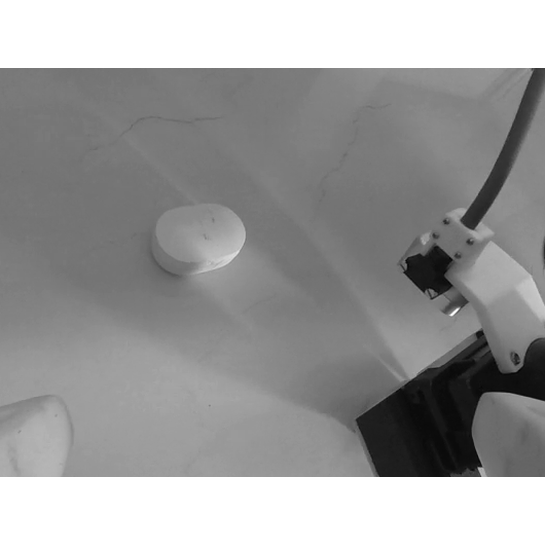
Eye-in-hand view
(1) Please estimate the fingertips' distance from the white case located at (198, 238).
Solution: Close to 16.6 centimetres.
